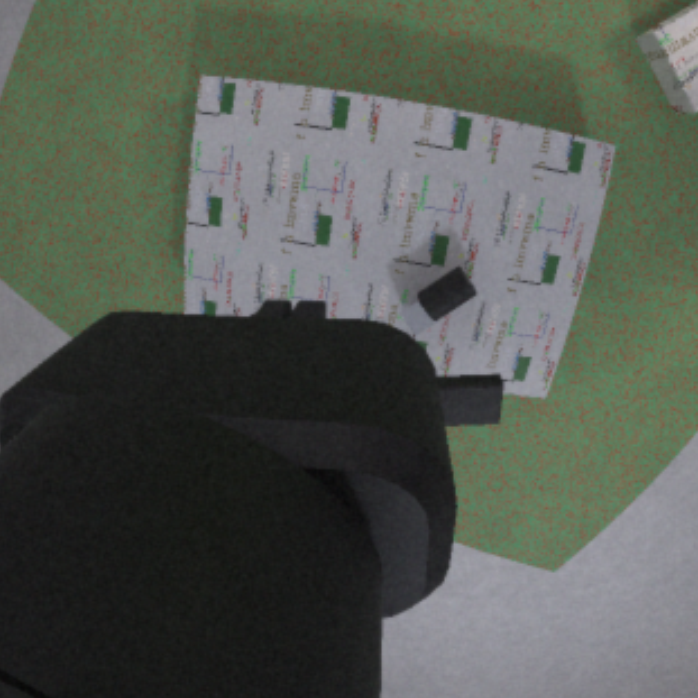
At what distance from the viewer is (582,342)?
271 millimetres

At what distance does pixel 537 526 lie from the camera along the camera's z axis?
349 millimetres

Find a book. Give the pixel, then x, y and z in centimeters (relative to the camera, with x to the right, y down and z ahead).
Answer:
(393, 218), at (2.2, -6.2, 22.0)

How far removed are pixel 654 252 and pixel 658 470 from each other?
0.186 m

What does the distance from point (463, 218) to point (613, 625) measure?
2231 mm

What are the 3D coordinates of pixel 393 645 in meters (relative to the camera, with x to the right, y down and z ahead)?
(0.157, 1.292, 1.770)

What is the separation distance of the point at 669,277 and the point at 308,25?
26.4 cm

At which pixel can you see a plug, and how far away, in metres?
[438, 299], 0.219 metres

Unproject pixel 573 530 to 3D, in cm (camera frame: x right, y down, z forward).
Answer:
(18.1, 16.2, 35.0)

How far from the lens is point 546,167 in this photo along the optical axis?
0.198m

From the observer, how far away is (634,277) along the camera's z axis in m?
0.247

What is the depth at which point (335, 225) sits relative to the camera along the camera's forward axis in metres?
0.225

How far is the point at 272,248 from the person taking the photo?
23.5 cm

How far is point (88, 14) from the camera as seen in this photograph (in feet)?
0.701

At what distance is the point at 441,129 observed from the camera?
7.75 inches

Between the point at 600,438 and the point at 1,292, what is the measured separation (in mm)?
1597
